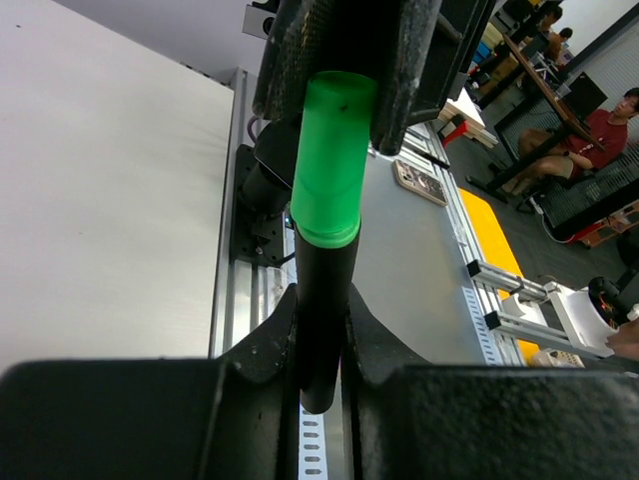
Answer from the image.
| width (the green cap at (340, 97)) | 1.4 centimeters. |
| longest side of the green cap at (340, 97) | 3.8 centimeters. |
